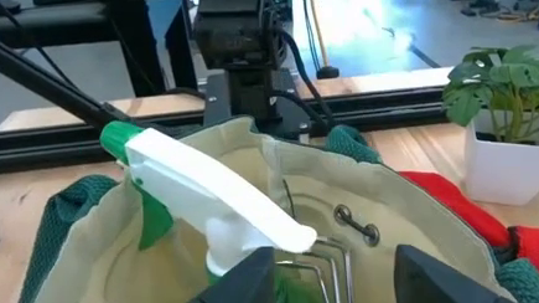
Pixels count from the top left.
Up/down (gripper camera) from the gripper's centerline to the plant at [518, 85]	Up.
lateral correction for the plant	Right.
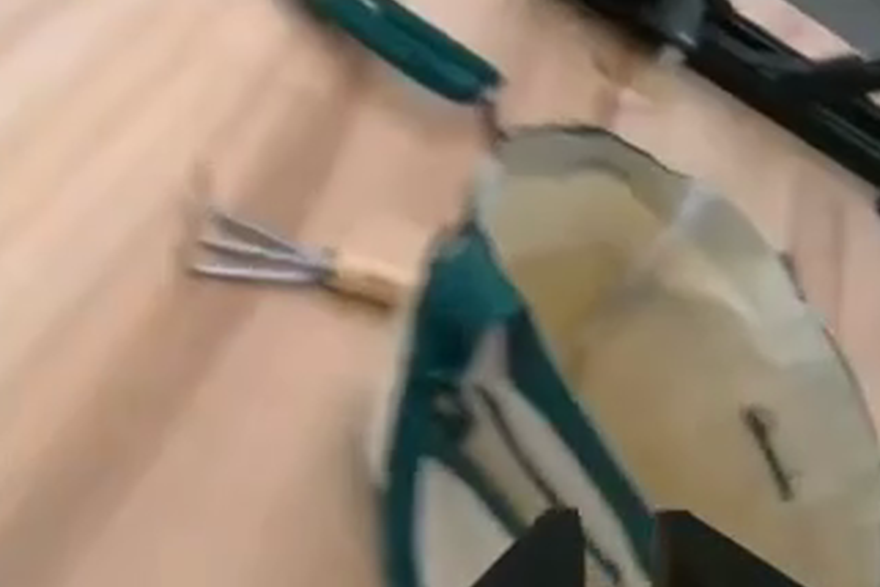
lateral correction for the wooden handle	Left.
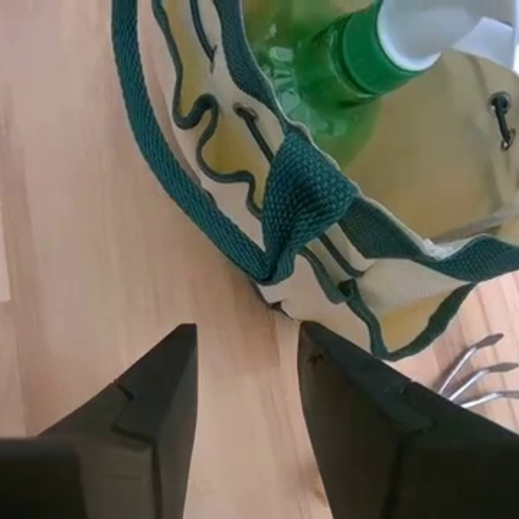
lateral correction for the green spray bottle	Right.
